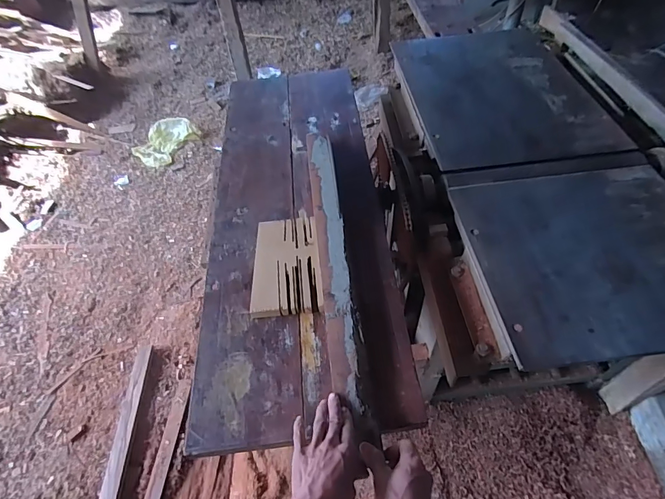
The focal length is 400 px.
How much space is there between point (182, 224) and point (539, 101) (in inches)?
63.56

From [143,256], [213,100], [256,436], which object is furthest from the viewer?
[213,100]

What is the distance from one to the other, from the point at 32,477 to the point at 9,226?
4.277 feet

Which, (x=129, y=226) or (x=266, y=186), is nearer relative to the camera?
(x=266, y=186)

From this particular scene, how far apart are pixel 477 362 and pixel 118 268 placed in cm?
170.0

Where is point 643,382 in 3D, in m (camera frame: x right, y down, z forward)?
(0.945, 0.405, 1.210)

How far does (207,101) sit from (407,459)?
2686 millimetres

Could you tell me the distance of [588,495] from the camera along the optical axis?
4.019 ft

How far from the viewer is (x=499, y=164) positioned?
1037 mm

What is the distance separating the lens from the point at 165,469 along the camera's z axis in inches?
51.35

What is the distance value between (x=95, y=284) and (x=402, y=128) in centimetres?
151.9

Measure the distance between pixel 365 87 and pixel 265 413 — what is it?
2.539 m

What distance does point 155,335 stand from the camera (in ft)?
5.333

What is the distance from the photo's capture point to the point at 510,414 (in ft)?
4.253

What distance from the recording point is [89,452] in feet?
4.426

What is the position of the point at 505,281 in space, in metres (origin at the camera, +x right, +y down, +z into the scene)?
(0.342, 0.063, 0.787)

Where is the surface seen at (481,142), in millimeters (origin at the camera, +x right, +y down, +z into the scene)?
(394, -282, 1054)

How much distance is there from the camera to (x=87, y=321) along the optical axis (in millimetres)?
1684

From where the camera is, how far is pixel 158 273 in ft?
6.005

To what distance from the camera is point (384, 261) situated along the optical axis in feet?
2.599

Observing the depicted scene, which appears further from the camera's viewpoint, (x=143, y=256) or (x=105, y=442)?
(x=143, y=256)

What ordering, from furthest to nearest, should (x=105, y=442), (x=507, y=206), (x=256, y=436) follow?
(x=105, y=442) → (x=507, y=206) → (x=256, y=436)

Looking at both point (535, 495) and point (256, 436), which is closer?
point (256, 436)
